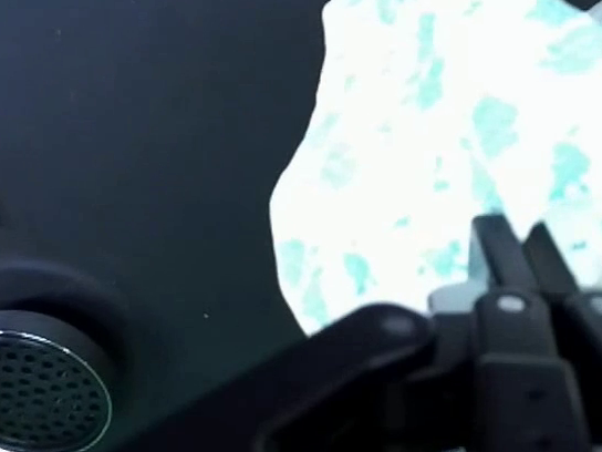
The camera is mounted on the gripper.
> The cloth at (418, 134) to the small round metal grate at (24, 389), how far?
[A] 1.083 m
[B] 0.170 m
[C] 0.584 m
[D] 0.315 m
[D]
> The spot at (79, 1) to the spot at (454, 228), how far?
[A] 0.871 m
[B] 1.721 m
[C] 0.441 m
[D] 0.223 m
[D]
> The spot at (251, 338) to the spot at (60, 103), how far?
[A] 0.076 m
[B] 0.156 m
[B]
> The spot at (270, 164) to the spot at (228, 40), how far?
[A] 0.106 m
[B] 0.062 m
[B]
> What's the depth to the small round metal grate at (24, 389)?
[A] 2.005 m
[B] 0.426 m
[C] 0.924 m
[B]
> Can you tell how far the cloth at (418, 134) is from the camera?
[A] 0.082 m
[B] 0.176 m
[B]
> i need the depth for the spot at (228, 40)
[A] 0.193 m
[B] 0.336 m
[B]
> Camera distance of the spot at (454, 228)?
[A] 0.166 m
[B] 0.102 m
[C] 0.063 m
[A]
